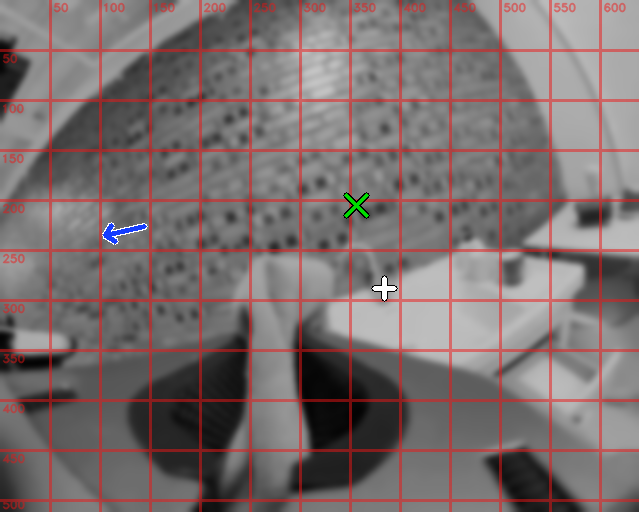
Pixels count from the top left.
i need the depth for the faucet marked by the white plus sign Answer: 80.6 cm
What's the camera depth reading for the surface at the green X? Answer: 84.1 cm
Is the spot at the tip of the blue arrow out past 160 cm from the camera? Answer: no
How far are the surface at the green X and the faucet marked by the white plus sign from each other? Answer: 33.4 cm
